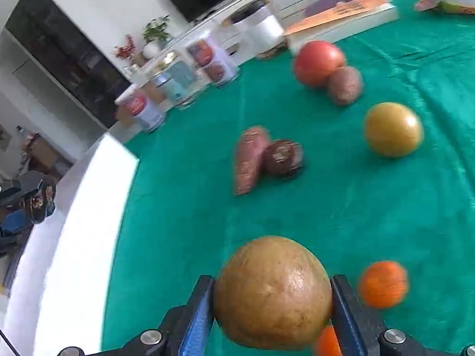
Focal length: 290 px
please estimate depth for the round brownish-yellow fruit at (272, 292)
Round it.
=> I'd estimate 9 centimeters.
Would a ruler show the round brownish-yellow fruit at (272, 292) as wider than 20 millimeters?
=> yes
